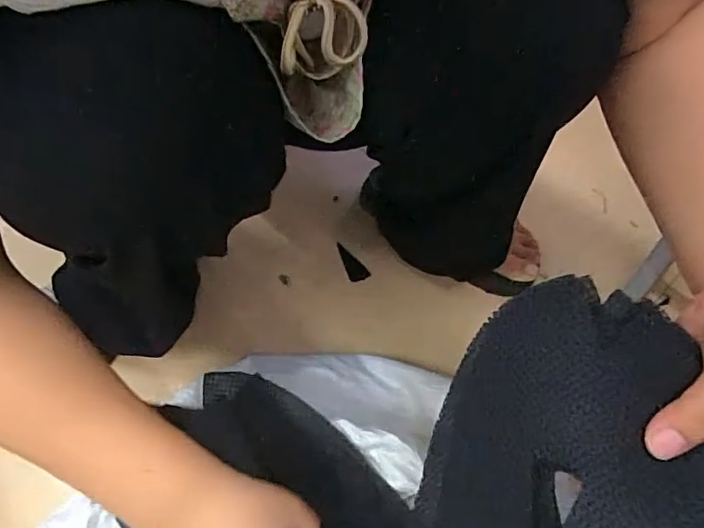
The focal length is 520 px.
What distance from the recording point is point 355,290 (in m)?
0.634

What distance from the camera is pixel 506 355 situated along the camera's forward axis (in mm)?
299

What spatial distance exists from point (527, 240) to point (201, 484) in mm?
460

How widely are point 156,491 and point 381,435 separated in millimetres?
174

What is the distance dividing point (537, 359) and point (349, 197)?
45.0 cm

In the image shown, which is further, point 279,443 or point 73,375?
point 279,443

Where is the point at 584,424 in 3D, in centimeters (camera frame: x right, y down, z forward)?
(11.8, 8.1, 26.5)

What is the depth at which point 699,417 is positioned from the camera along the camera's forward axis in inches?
9.48

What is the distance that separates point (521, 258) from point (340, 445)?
0.309m

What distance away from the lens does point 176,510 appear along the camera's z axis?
299 mm

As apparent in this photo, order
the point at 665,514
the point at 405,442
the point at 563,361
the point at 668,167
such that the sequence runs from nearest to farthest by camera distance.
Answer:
the point at 665,514
the point at 563,361
the point at 668,167
the point at 405,442

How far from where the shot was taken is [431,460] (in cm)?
33.8

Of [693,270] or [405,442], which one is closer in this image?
[693,270]

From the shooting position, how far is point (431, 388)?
1.581ft

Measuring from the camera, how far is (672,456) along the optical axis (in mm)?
246

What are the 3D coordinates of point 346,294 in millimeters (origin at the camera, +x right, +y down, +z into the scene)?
(-7, 37, 630)

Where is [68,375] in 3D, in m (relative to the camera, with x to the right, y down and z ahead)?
(-0.160, 0.063, 0.294)

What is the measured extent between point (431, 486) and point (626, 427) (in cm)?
13.0

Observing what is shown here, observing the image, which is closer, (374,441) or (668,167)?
(668,167)

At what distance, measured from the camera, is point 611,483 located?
0.824 ft

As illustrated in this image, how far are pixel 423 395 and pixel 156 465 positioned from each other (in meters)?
0.254

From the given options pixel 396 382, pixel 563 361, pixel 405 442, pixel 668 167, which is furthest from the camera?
pixel 396 382

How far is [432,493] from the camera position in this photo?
1.098ft
